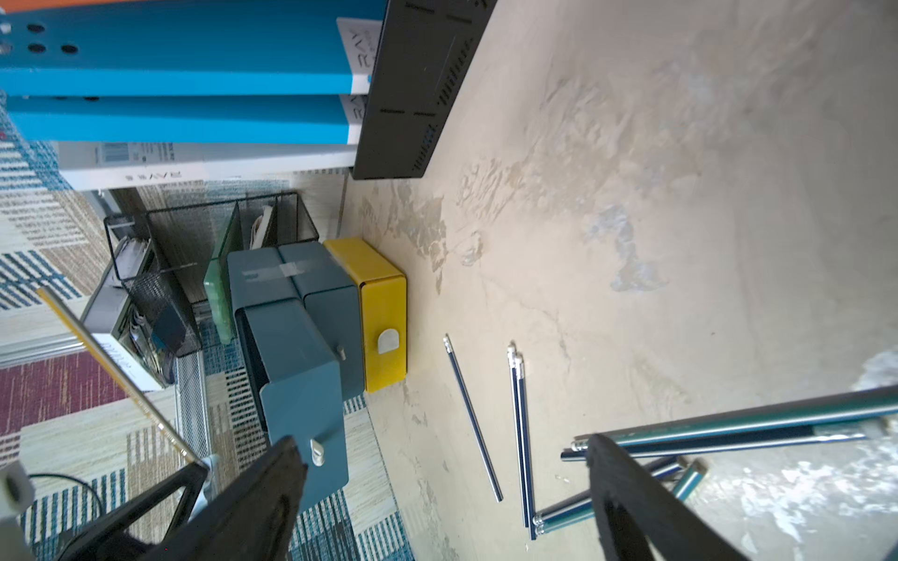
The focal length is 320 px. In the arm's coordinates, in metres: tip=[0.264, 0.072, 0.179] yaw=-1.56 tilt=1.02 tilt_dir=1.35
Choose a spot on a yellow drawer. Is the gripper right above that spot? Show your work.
Yellow drawer: at (379, 279)
Going straight down, the gripper lands at: (692, 329)
Offset right in the image ≈ -0.361 m
Offset up in the image ≈ -0.050 m (measured parallel to the ground, though from here the point appears above the landing spot)
Image right, in the arm's axes = (cos(yaw), sin(yaw)) = (cos(-1.56), sin(-1.56)) = (0.011, -1.000)
Image up, in the arm's axes = (-sin(yaw), cos(yaw)) = (1.000, 0.011)
Move = offset right × image right + offset up × image up = -0.361 × (0.011, -1.000) + (-0.050) × (1.000, 0.011) = (-0.054, 0.360) m
Goal = tip + move = (0.264, 0.072) + (-0.054, 0.360) = (0.210, 0.432) m
Distance to move = √((-0.054)² + 0.360²) = 0.364 m
Lined up (within 0.02 m)? 0.364 ≥ 0.02, so no
